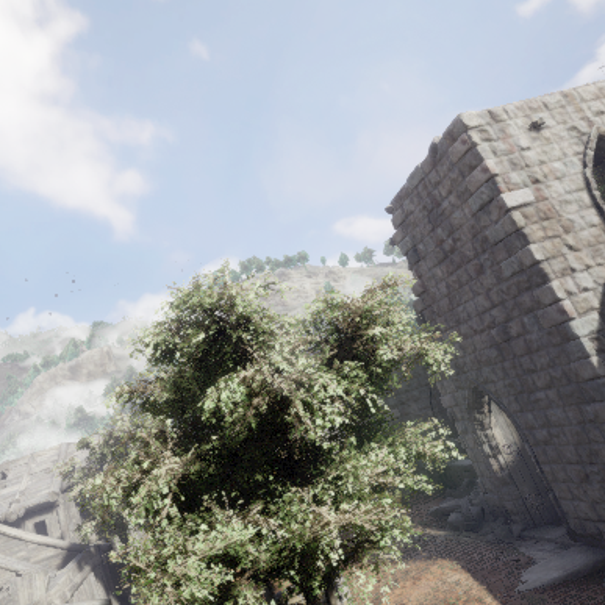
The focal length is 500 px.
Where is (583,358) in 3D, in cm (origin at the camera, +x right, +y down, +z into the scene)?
(541, 111, 1093)

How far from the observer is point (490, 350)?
1348 centimetres

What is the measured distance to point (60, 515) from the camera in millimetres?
25312

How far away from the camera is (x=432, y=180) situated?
13.5 meters

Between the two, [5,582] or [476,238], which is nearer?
[476,238]

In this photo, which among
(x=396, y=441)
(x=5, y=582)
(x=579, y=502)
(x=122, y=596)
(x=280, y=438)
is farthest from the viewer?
(x=122, y=596)

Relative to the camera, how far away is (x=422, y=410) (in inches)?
831

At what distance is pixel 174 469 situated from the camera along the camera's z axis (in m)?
6.71

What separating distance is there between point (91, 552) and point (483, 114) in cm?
2248

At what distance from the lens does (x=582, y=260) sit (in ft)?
37.6

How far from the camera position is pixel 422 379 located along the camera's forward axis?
21.5 meters

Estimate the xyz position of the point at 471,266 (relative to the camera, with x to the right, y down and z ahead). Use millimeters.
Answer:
(4001, -887, 13148)

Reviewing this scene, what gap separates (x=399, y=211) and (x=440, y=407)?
593 inches

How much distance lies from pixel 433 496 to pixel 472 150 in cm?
1278

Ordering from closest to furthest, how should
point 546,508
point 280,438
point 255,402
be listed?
point 255,402, point 280,438, point 546,508

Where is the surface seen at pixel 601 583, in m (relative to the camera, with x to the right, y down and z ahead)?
(5.83, 5.65, 11.18)

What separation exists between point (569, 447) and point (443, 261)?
17.0 ft

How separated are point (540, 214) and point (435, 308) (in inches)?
168

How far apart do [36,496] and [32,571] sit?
1012 centimetres

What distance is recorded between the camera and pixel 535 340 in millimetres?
11964

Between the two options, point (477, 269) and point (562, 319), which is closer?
point (562, 319)

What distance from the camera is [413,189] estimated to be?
47.1 feet
